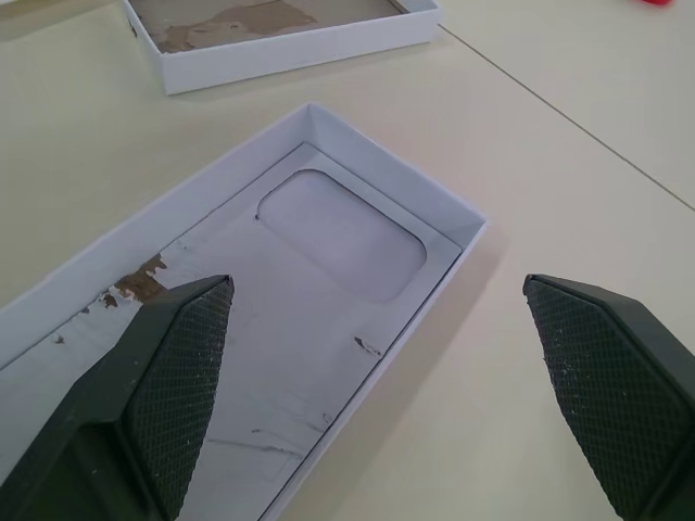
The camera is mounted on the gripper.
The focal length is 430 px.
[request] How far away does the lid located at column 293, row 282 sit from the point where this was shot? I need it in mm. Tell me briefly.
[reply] 188 millimeters, roughly.
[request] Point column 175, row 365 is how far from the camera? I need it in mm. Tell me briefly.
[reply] 69 millimeters.
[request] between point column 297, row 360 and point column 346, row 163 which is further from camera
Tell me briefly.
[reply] Point column 346, row 163 is the more distant one.
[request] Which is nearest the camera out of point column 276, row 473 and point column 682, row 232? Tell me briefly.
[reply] Point column 276, row 473, I think.
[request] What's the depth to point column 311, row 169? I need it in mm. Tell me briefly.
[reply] Depth: 224 millimeters.
